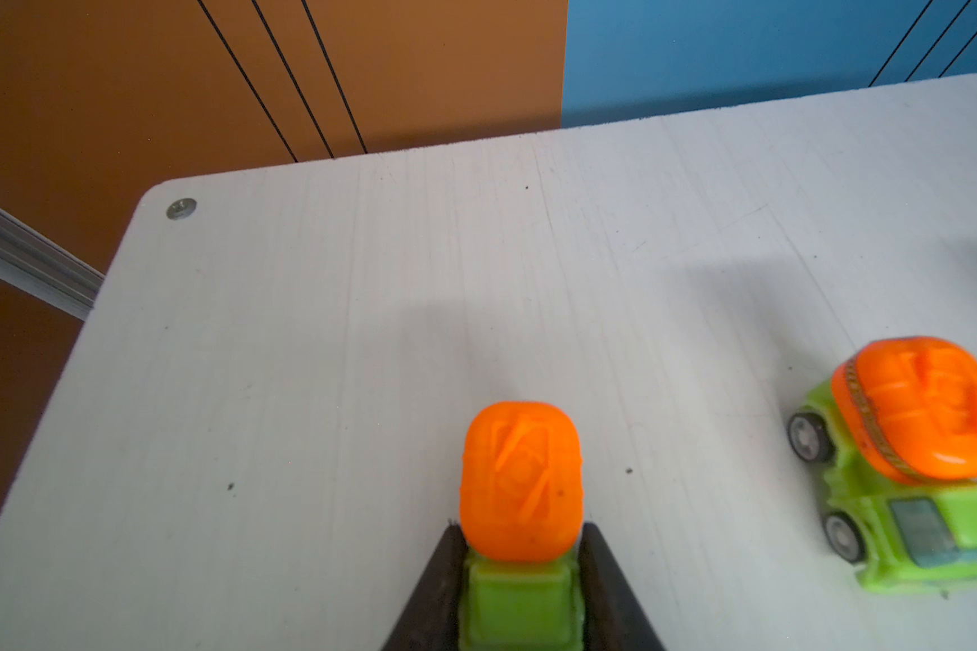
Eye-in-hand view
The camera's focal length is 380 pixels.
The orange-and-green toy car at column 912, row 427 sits 9.0 cm from the gripper's fingertips.
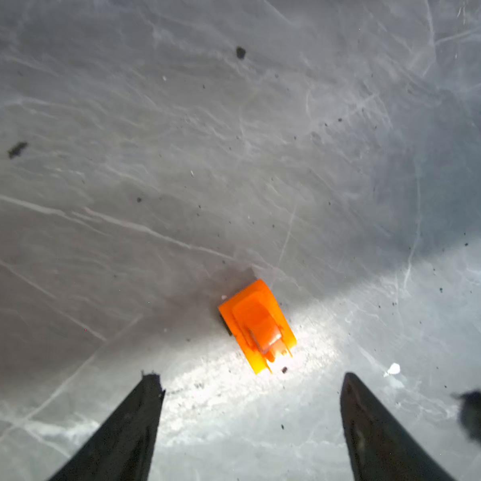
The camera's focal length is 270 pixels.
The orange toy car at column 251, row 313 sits 5.0 cm from the gripper's fingertips.
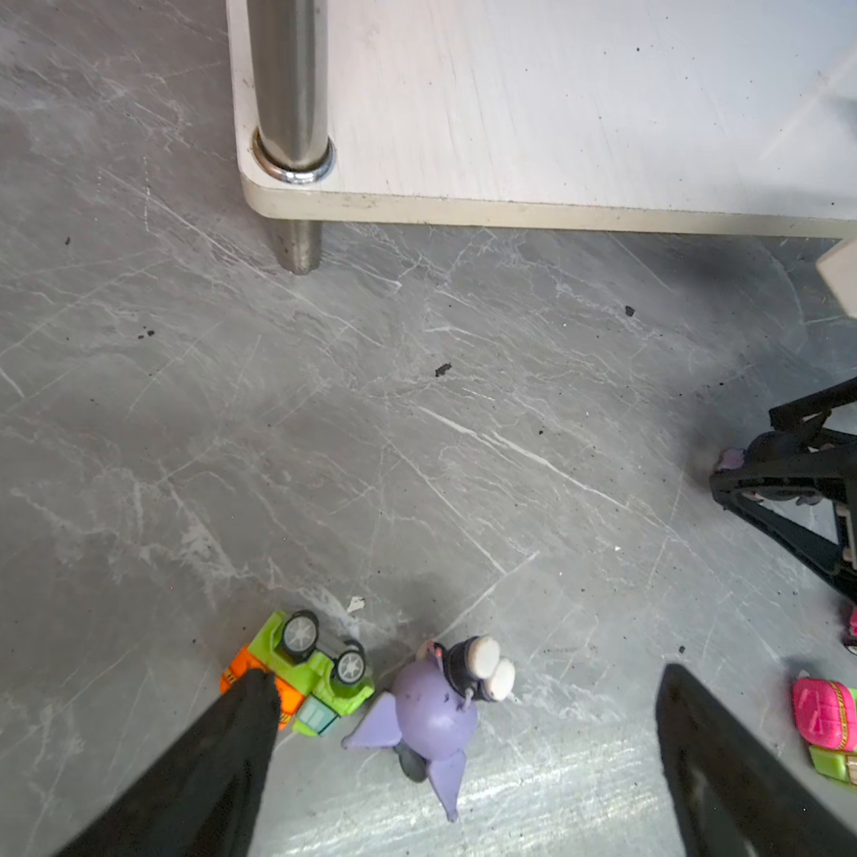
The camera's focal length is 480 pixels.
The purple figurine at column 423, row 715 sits 10.1 cm from the gripper's fingertips.
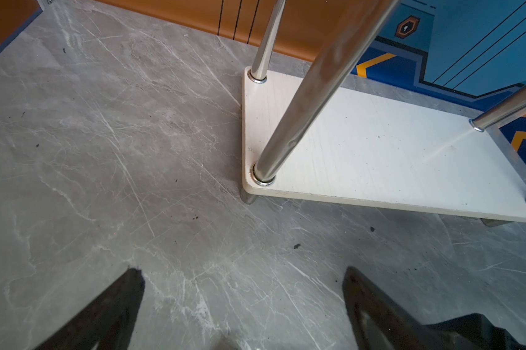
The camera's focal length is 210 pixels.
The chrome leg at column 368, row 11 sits 12.7 cm from the gripper's fingertips.
